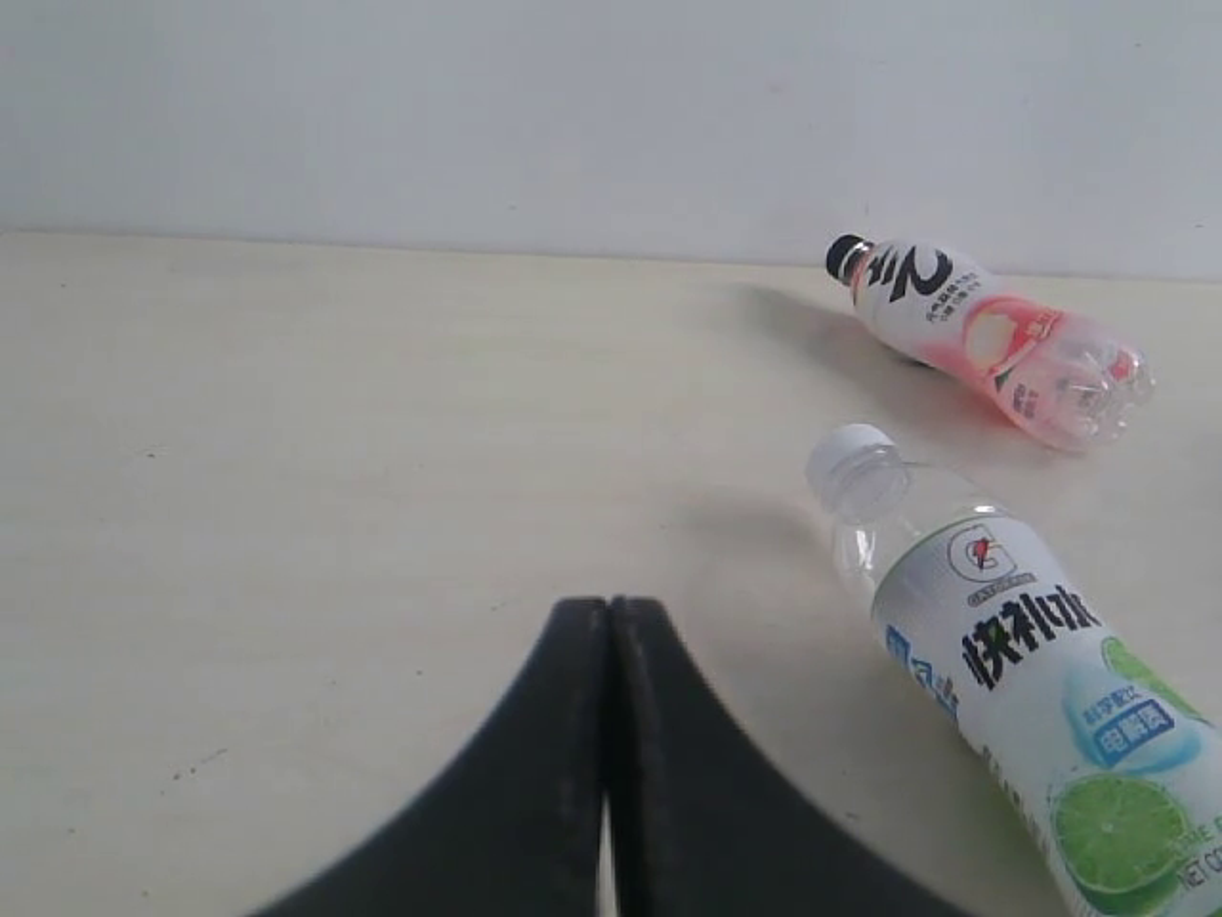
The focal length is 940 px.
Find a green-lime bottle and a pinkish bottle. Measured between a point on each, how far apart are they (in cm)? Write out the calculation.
Green-lime bottle: at (1012, 669), depth ≈ 27.1 cm
Pinkish bottle: at (984, 342), depth ≈ 50.9 cm
Gap across the image ≈ 14.2 cm
Depth gap = 50.9 - 27.1 = 23.8 cm
Straight-line distance = √(gap across the image² + depth gap²) = √(14.2² + 23.8²) = 27.7 cm
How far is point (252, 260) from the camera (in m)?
0.628
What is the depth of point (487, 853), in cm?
6.5
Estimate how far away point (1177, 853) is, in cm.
22.0
